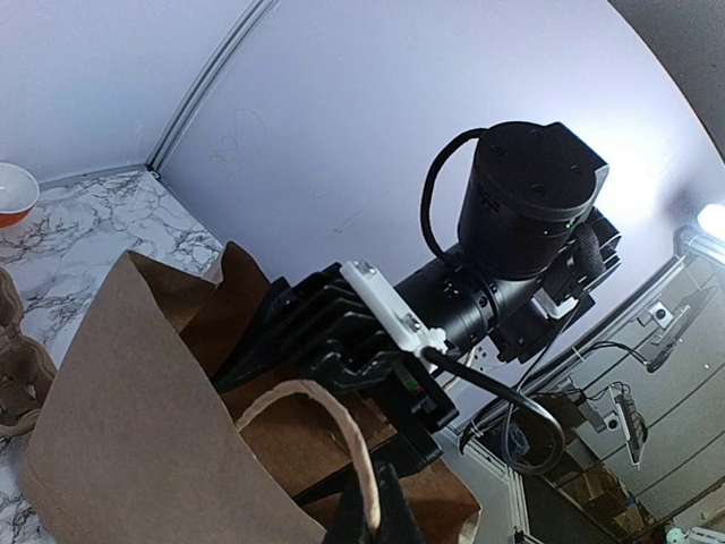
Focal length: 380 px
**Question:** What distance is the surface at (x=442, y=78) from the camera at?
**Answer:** From where the picture was taken, the surface at (x=442, y=78) is about 25.8 in away.

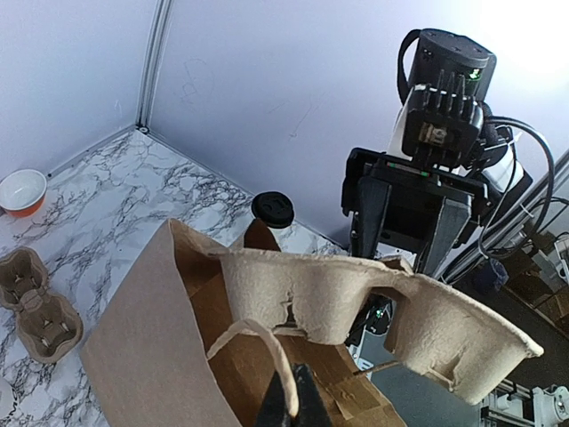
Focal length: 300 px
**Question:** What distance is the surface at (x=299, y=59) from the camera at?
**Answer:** From where the picture was taken, the surface at (x=299, y=59) is about 23.4 in away.

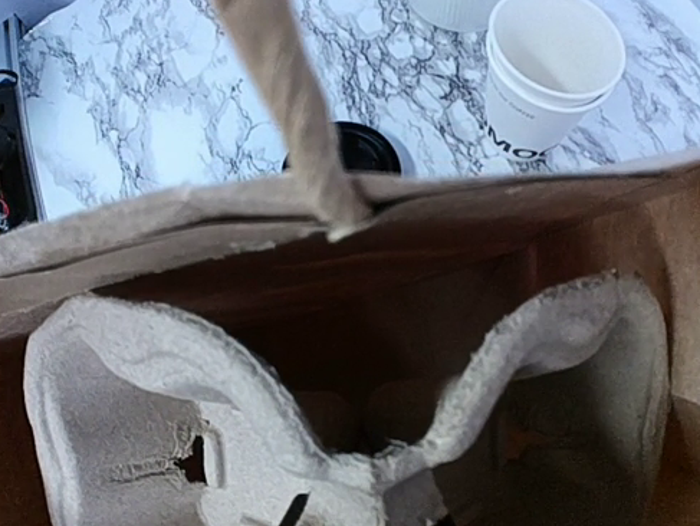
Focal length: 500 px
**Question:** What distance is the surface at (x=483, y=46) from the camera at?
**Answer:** From where the picture was taken, the surface at (x=483, y=46) is about 16.1 in away.

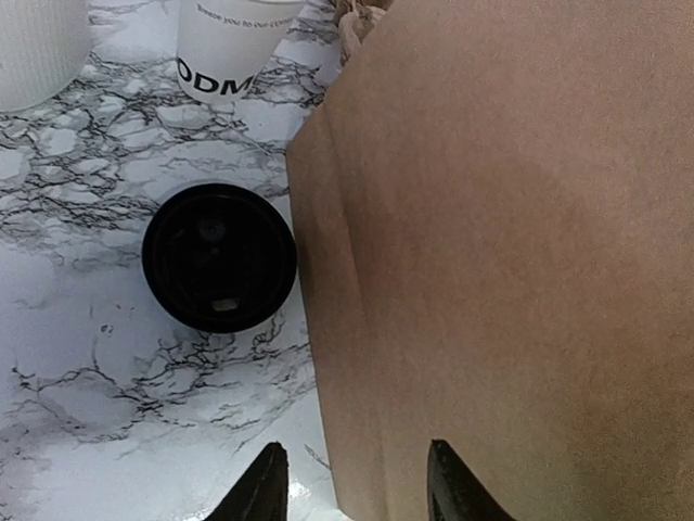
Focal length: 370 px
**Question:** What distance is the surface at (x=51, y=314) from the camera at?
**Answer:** From where the picture was taken, the surface at (x=51, y=314) is about 6.2 in away.

